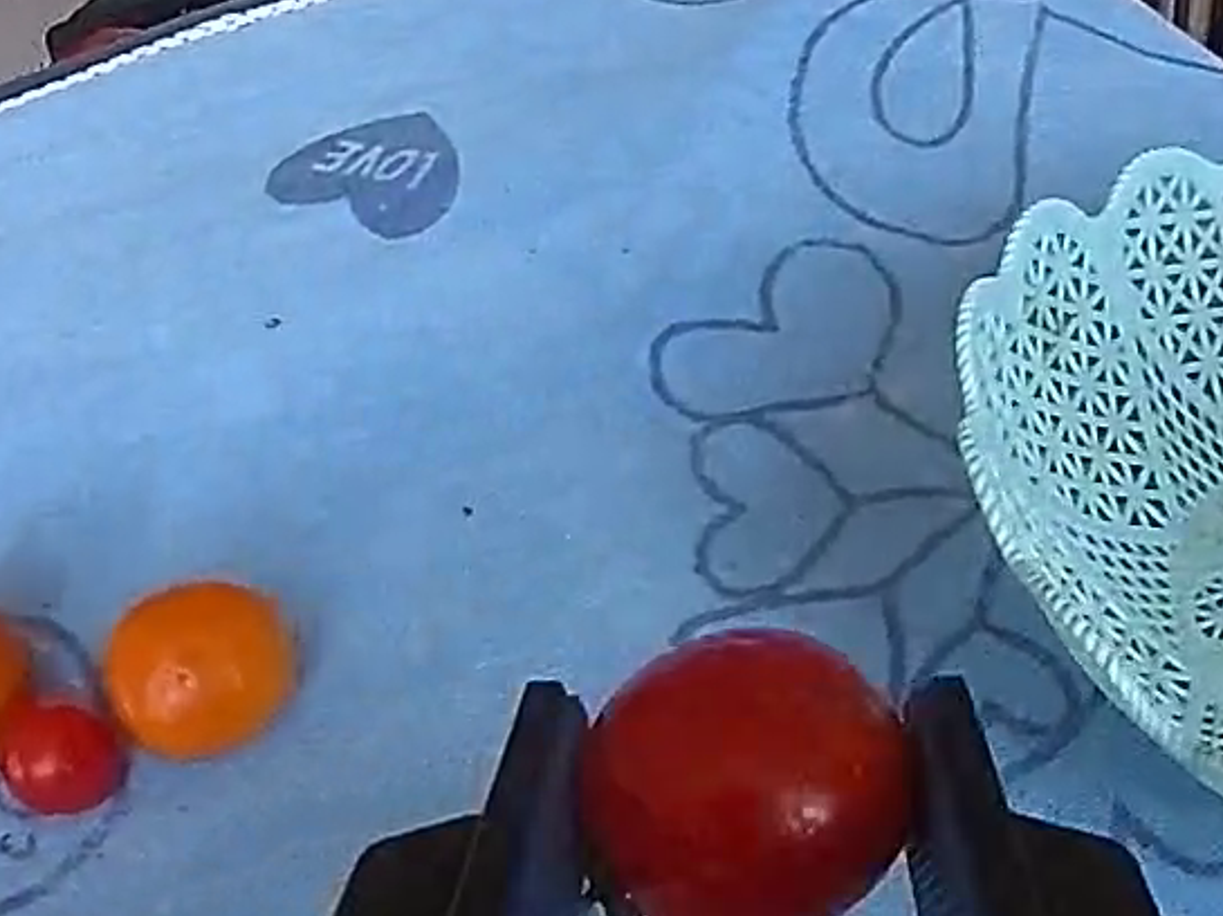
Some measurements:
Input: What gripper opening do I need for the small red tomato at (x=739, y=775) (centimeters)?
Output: about 2.6 cm
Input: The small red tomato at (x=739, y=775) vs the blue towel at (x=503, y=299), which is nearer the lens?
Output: the small red tomato
